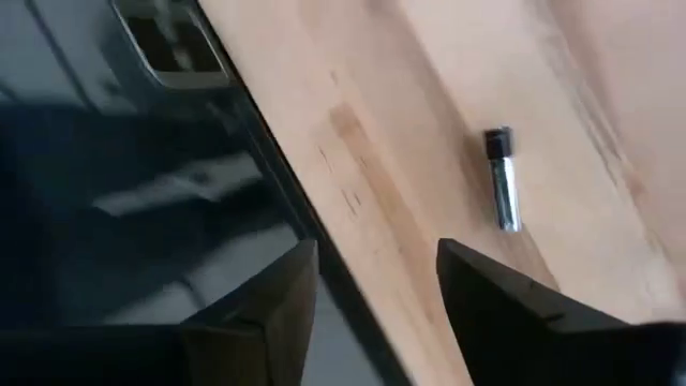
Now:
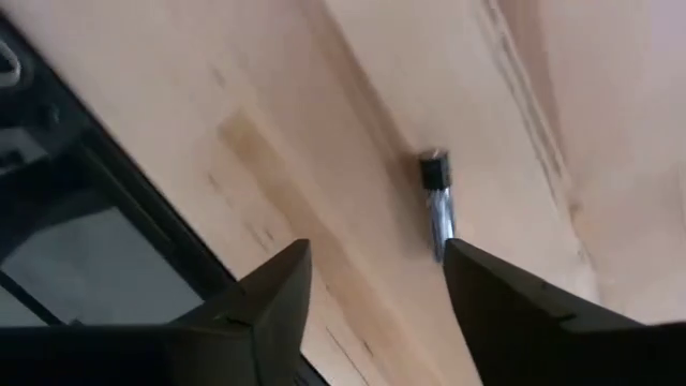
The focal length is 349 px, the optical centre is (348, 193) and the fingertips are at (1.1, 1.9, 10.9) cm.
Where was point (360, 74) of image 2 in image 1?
[434, 75]
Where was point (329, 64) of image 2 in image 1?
[412, 67]
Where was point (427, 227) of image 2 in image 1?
[488, 197]
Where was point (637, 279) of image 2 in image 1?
out of view
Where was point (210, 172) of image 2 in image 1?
[320, 146]
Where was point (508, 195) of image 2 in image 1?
[567, 172]
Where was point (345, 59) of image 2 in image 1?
[424, 65]
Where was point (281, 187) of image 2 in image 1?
[369, 160]
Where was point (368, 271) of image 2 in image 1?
[434, 237]
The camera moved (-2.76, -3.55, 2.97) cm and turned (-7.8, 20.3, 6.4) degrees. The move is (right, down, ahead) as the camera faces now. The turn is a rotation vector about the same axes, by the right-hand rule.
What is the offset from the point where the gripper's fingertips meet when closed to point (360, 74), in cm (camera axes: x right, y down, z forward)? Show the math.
Same point in image 1: (434, 75)
Lens distortion: small
With the camera's turn undone = (434, 75) rotated by (7.8, -20.3, -6.4) degrees = (293, 19)
Parallax in x = 293 − 360 = -67 px
Pixels from centre = 293 − 348 = -55 px
Depth = (focal length × move right − pixels from centre × move ahead) / parallax = (349 × (-2.76) − (-55) × 2.97) / (-67) = (-963.24 − (-163.35)) / (-67) = -799.89 / (-67) = 11.9 cm
Right of the camera = (x − centre x) × depth / focal length = (360 − 348) × 11.9 / 349 = 0.4 cm
Down from the camera = (y − centre y) × depth / focal length = (74 − 193) × 11.9 / 349 = -4.1 cm
Offset = (right, down, depth) − fingertips = (0.4, -4.1, 11.9) − (1.1, 1.9, 10.9) = (-0.7, -6.0, 1.0) cm
Between the fingers? no
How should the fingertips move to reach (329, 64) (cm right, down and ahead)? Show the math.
Same point in image 1: (412, 67)
Lens distortion: small
With the camera's turn undone = (412, 67) rotated by (7.8, -20.3, -6.4) degrees = (269, 9)
Parallax in x = 269 − 329 = -60 px
Pixels from centre = 269 − 348 = -79 px
Depth = (focal length × move right − pixels from centre × move ahead) / parallax = (349 × (-2.76) − (-79) × 2.97) / (-60) = (-963.24 − (-234.63)) / (-60) = -728.61 / (-60) = 12.1 cm
Right of the camera = (x − centre x) × depth / focal length = (329 − 348) × 12.1 / 349 = -0.7 cm
Down from the camera = (y − centre y) × depth / focal length = (64 − 193) × 12.1 / 349 = -4.5 cm
Offset = (right, down, depth) − fingertips = (-0.7, -4.5, 12.1) − (1.1, 1.9, 10.9) = (-1.8, -6.4, 1.2) cm
Between the fingers? no
